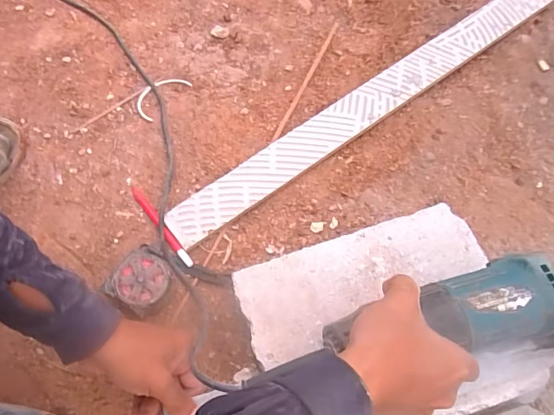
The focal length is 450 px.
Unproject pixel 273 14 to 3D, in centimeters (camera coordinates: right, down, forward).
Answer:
(-0.8, -32.0, 76.5)

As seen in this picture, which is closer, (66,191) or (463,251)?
(463,251)

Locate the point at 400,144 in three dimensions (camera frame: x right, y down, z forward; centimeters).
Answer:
(16.6, -8.5, 62.8)

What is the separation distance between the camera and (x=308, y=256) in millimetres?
465

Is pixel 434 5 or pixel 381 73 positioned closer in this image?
pixel 381 73

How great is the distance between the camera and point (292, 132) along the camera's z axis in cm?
62.0

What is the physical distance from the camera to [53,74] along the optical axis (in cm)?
68.6

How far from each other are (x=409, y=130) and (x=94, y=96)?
459 mm

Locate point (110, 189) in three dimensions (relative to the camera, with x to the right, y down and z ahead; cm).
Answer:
(-22.0, -2.4, 58.4)

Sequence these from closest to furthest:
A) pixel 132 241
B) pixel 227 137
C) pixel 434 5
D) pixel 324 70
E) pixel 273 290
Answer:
pixel 273 290 < pixel 132 241 < pixel 227 137 < pixel 324 70 < pixel 434 5

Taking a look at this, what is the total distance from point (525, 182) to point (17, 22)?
807mm

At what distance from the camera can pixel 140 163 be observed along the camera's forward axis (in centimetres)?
59.9

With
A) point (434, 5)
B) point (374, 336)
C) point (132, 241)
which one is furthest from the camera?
point (434, 5)

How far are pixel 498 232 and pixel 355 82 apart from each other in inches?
11.43

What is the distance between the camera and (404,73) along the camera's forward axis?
2.197 feet

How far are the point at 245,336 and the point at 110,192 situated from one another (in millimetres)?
261

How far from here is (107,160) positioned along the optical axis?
1.980 feet

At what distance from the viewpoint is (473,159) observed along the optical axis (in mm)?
621

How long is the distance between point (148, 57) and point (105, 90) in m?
0.092

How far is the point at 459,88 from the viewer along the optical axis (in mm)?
683

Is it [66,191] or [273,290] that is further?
[66,191]

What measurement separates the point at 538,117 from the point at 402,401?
0.515 metres

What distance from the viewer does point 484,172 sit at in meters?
0.613
